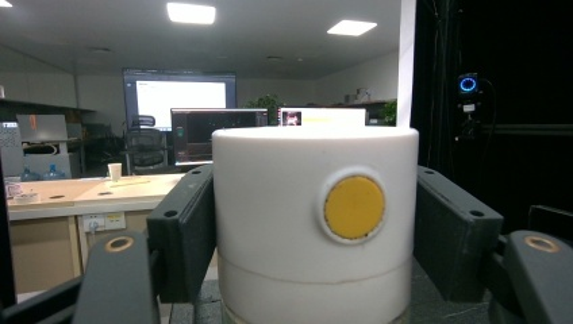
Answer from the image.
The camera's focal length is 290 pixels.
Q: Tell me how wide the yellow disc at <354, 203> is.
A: Approximately 1.3 cm
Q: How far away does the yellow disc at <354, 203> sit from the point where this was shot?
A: Approximately 6.0 cm
